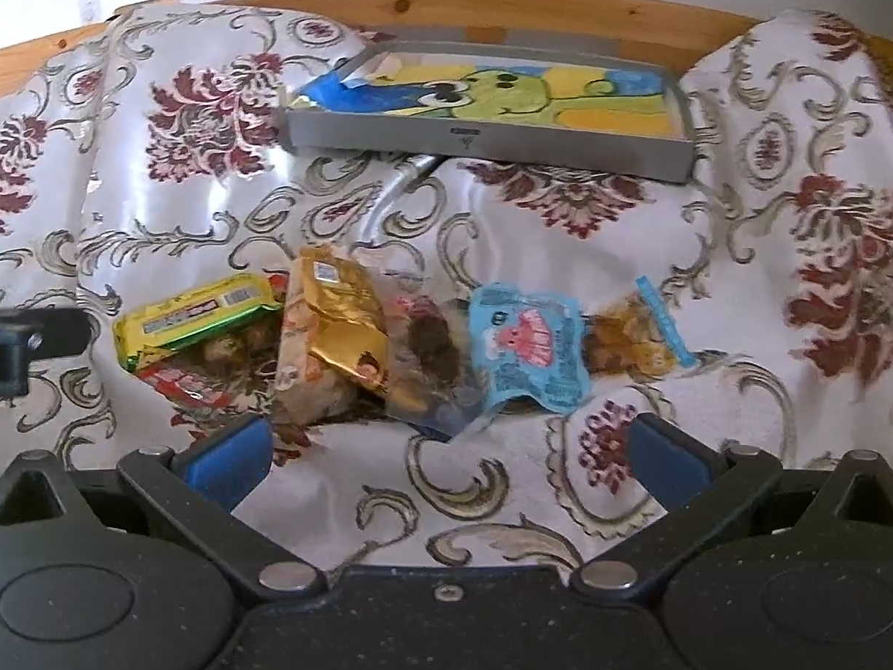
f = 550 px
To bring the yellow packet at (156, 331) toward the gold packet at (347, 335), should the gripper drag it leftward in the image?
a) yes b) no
b
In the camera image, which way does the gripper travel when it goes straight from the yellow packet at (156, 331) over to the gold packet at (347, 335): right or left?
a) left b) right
b
